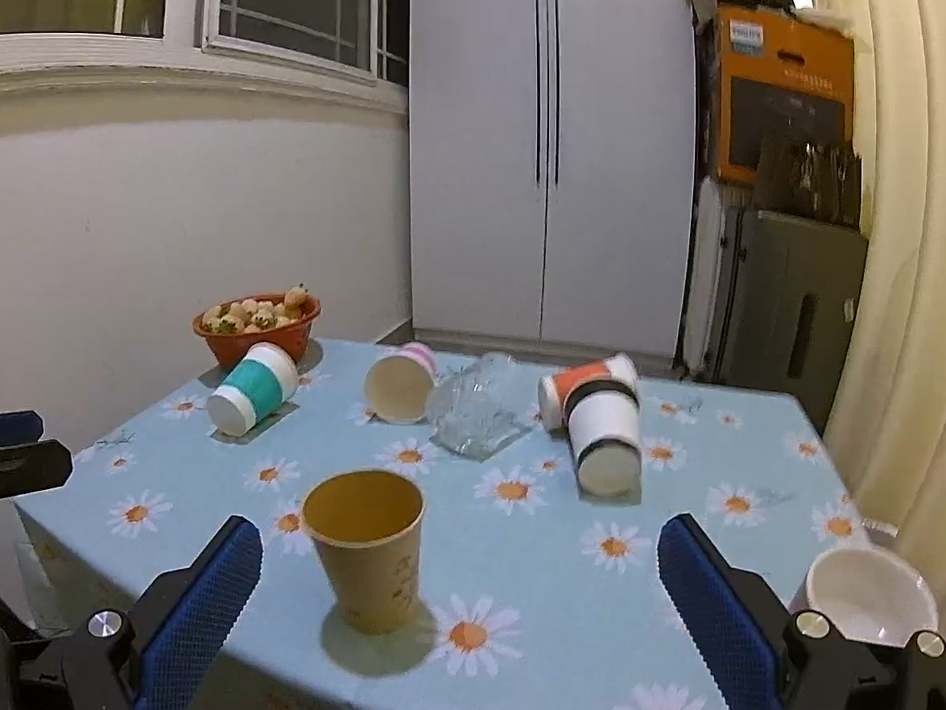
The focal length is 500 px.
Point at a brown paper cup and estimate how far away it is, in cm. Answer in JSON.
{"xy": [361, 521], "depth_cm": 29.6}
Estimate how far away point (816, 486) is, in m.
0.387
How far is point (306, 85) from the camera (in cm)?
106.9
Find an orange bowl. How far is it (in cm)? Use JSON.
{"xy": [227, 346], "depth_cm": 58.6}
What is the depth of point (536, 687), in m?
0.242
